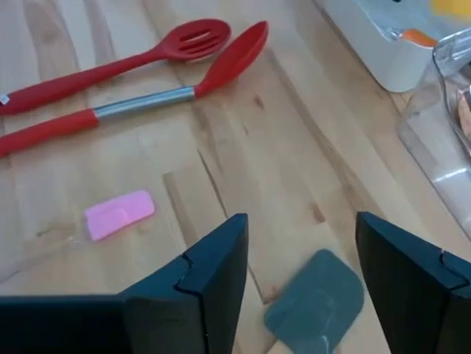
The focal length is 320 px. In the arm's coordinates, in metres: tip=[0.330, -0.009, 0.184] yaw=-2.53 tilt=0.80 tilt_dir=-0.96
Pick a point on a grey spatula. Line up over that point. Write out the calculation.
Grey spatula: at (316, 301)
Where the gripper would land: (288, 288)
Offset right in the picture ~ 0.024 m
Offset up in the picture ~ -0.011 m
Picture right, in the arm's axes = (cos(yaw), sin(yaw)) = (cos(-2.53), sin(-2.53)) = (-0.819, -0.574)
Picture up, in the arm's axes = (-sin(yaw), cos(yaw)) = (0.574, -0.819)
Move = offset right * picture right + offset up * picture up = 0.024 * (-0.819, -0.574) + (-0.011) * (0.574, -0.819) = (-0.026, -0.005) m
New position = tip + move = (0.330, -0.009) + (-0.026, -0.005) = (0.304, -0.014) m
Distance to move = sqrt((-0.026)**2 + (-0.005)**2) = 0.026 m
Lined up to begin with (within 0.02 m)? 0.026 >= 0.02, so no
